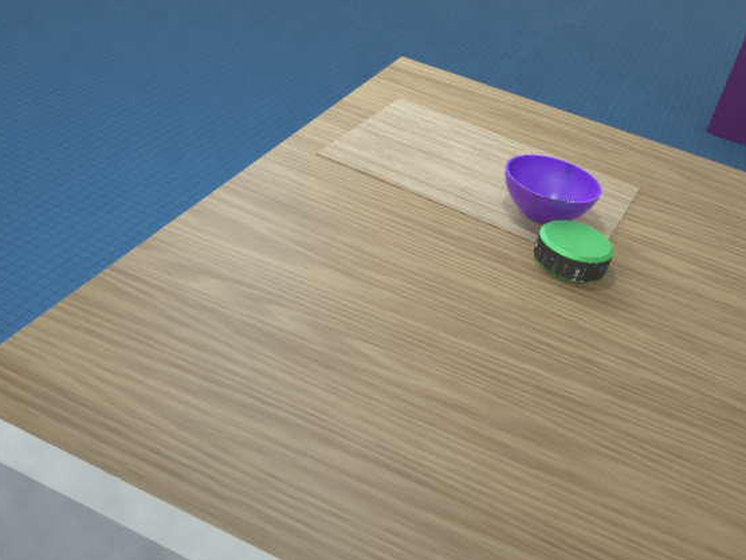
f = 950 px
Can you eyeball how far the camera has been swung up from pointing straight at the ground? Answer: Approximately 57°
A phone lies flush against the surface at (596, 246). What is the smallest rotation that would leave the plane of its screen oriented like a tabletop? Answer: Approximately 0°
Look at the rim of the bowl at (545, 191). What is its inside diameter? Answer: Approximately 11.3 centimetres
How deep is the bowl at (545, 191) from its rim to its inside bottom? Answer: Approximately 4.8 centimetres
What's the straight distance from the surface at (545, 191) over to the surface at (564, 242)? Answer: Approximately 15.8 centimetres
